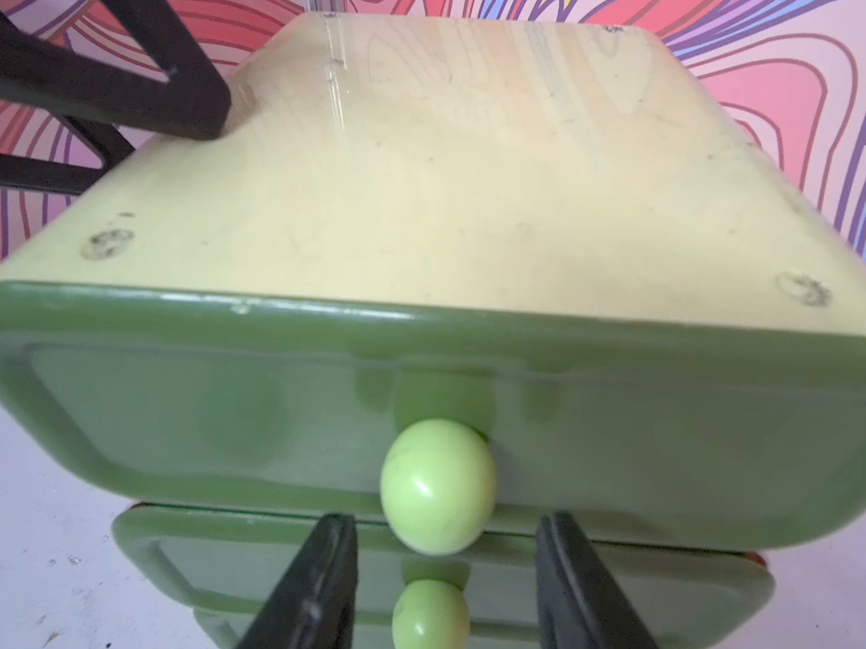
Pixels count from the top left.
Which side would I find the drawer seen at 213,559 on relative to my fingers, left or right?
I'd say left.
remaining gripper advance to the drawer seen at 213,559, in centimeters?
About 1.9 cm along the axis.
